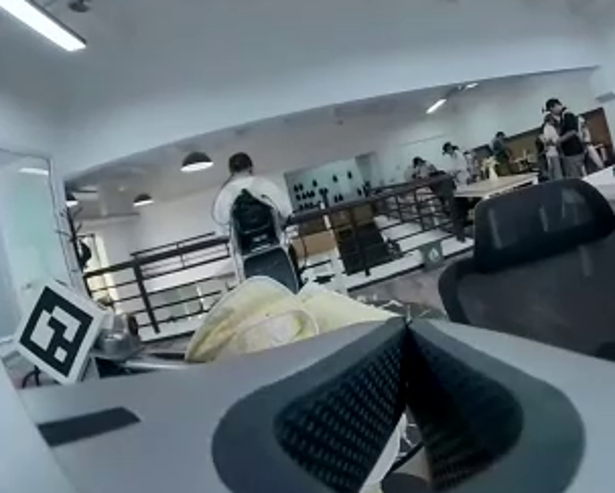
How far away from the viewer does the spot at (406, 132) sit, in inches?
About 225.6 in.
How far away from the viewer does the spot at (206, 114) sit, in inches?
About 142.5 in.
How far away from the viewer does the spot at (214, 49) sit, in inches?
About 138.4 in.
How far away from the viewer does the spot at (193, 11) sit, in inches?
About 134.4 in.
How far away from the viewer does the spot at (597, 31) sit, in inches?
About 118.1 in.
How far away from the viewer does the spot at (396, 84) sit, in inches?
About 139.5 in.
